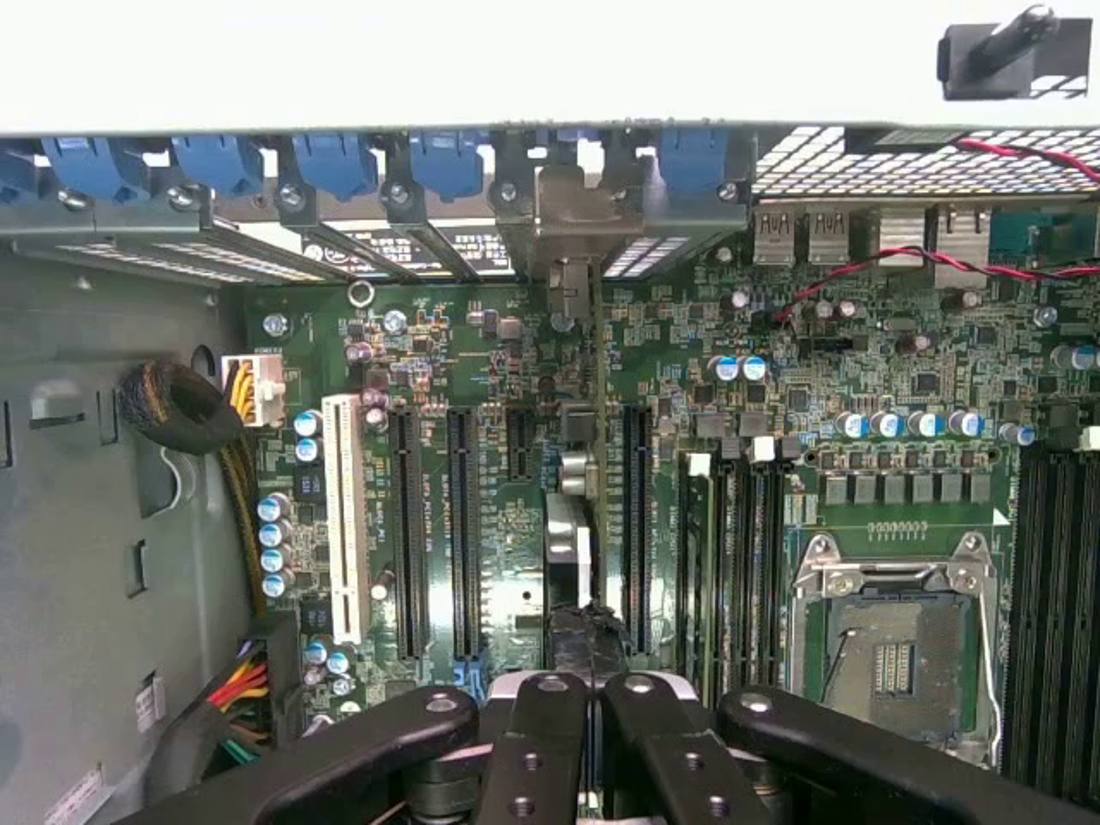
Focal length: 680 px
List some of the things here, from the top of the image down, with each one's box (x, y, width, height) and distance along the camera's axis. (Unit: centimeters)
blue plastic latch: [657, 129, 70, 65]; 11.4 cm
blue plastic latch: [409, 131, 79, 70]; 11.4 cm
blue plastic latch: [292, 132, 86, 69]; 11.4 cm
blue plastic latch: [172, 134, 91, 64]; 11.5 cm
blue plastic latch: [43, 138, 107, 65]; 11.4 cm
green motherboard: [248, 254, 852, 509]; 24.2 cm
white power connector: [222, 354, 63, 74]; 21.8 cm
blue capacitor: [741, 356, 26, 27]; 22.8 cm
black sleeved cable: [120, 361, 146, 254]; 17.8 cm
white expansion slot: [321, 395, 49, 250]; 22.7 cm
black memory slot: [622, 406, 29, 247]; 23.4 cm
black expansion slot: [505, 406, 31, 75]; 23.7 cm
black memory slot: [447, 407, 34, 253]; 23.3 cm
black expansion slot: [388, 409, 40, 249]; 23.5 cm
blue capacitor: [296, 438, 25, 26]; 23.2 cm
black expansion slot: [1002, 445, 98, 365]; 25.0 cm
black memory slot: [725, 462, 31, 227]; 23.9 cm
black memory slot: [755, 464, 29, 222]; 24.7 cm
blue capacitor: [261, 567, 33, 31]; 23.5 cm

